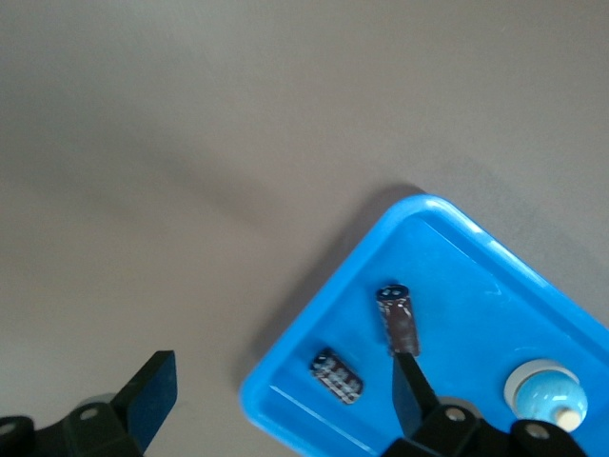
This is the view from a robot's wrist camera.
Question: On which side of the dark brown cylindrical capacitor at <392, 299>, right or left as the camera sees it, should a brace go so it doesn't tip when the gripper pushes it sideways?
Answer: Right

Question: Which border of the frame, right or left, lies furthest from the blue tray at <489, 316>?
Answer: Left

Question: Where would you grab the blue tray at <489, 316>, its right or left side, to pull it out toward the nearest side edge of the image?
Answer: Right

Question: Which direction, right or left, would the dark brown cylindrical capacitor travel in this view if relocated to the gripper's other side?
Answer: Left

